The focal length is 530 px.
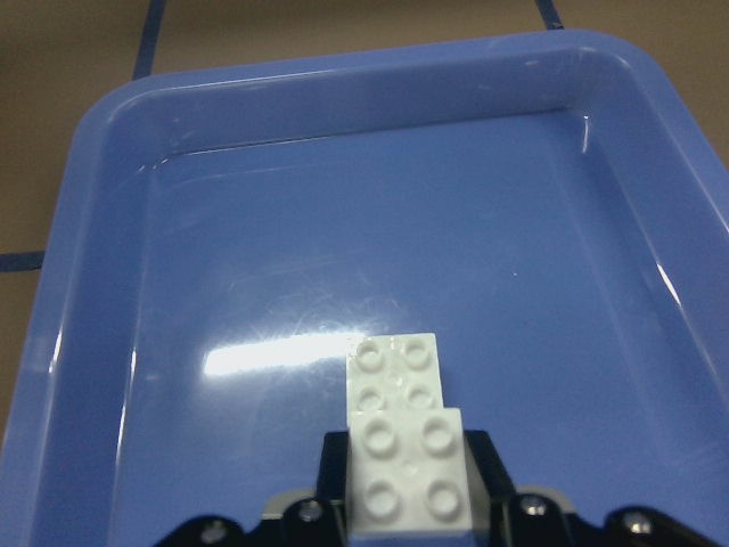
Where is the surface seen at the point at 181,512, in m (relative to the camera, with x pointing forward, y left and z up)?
(0.178, 0.062, -0.081)

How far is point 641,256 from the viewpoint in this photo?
22.2 cm

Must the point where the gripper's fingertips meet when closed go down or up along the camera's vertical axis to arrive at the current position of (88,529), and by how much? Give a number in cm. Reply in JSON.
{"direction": "down", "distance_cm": 2.5}

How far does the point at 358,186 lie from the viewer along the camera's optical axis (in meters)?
0.247

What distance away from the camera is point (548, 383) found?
196mm

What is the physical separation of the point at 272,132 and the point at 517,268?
13.4 centimetres

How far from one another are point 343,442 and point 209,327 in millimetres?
90

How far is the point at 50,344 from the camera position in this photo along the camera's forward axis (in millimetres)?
182

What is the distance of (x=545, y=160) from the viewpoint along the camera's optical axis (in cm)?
25.1

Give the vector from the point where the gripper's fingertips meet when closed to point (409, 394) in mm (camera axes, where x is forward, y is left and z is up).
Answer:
(12, -2, 18)

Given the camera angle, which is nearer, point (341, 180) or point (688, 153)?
point (688, 153)

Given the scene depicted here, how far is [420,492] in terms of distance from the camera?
5.56 inches

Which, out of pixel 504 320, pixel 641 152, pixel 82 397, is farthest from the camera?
pixel 641 152

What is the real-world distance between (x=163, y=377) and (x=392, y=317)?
9.1cm

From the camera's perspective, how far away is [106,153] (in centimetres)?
23.1

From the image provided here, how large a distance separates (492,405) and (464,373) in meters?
0.015

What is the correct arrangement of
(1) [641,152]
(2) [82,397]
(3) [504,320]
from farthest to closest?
(1) [641,152]
(3) [504,320]
(2) [82,397]

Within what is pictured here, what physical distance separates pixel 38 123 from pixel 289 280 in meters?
0.174

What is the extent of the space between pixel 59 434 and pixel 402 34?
261mm

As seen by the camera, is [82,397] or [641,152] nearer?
[82,397]

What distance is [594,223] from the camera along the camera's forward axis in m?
0.231

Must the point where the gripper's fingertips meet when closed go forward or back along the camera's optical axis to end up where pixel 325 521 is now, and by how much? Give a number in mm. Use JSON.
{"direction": "back", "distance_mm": 50}

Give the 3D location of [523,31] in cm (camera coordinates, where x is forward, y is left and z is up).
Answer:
(30.3, -9.0, 13.9)

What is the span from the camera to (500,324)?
20.9cm

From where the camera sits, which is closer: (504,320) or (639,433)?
(639,433)

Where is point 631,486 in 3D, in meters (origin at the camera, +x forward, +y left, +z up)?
(0.176, -0.088, -0.071)

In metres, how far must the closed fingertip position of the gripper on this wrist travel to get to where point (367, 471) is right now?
0.019
